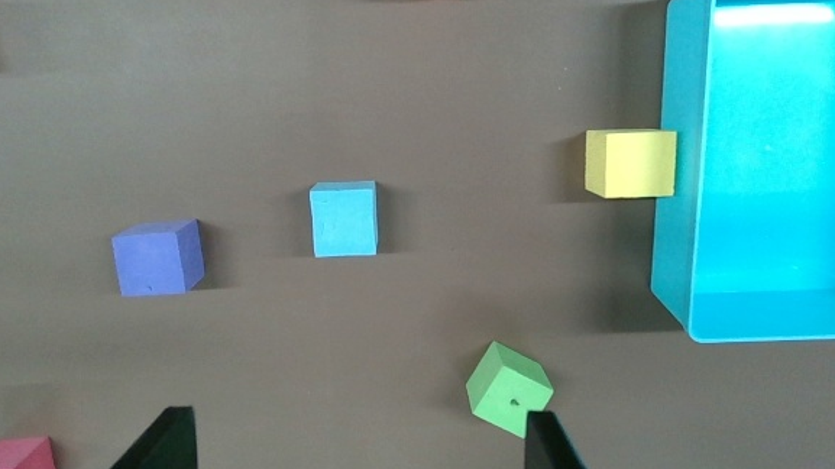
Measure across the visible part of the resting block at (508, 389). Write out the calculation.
Actual span ≈ 7.8 cm
Endpoints: (489, 422), (528, 358)
Apparent span = √((528 - 489)² + (422 - 358)²) = 75 px
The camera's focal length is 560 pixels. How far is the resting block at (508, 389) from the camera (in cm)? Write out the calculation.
Depth = focal length × actual span / apparent span = 560 × 7.8 / 75 = 58.2 cm
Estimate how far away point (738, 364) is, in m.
0.612
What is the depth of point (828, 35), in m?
0.540
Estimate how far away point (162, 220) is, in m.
0.579
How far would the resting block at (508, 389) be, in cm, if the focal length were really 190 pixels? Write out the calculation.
Depth = focal length × actual span / apparent span = 190 × 7.8 / 75 = 19.8 cm
